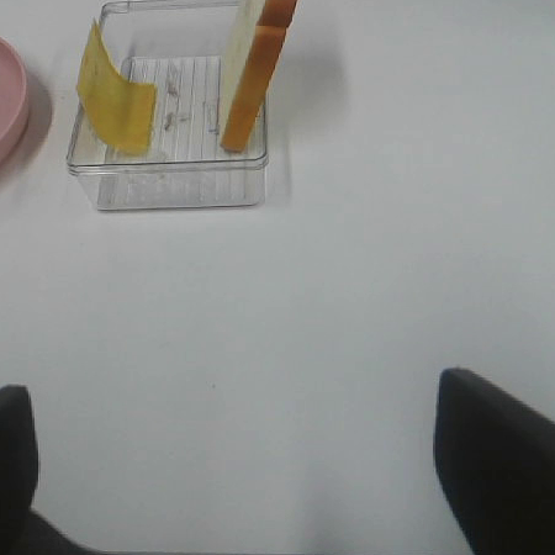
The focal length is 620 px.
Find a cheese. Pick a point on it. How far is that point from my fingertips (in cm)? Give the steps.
Where the fingertips would meet: at (226, 420), depth ~ 12.0 cm
Cheese: at (117, 104), depth ~ 48.6 cm
Ahead = object depth - fingertip depth = 48.6 - 12.0 = 36.6 cm
Right of the fingertips ~ -8.5 cm
Down from the fingertips ~ -15.4 cm
Total distance = sqrt(ahead**2 + right**2 + down**2) = sqrt(36.6**2 + (-8.5)**2 + (-15.4)**2) = 40.6 cm
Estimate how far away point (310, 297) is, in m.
0.39
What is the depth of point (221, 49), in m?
0.54
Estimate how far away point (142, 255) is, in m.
0.42
